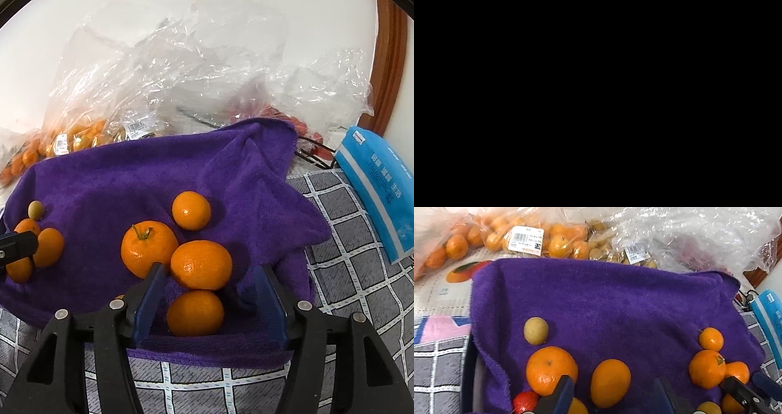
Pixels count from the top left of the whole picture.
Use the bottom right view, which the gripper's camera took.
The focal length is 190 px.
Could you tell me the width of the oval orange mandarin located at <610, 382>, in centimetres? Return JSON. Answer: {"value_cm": 3.2}
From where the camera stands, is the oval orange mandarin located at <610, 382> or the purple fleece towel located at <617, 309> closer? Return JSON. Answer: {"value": "oval orange mandarin"}
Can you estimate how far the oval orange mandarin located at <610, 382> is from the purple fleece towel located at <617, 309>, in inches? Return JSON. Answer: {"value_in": 4.0}
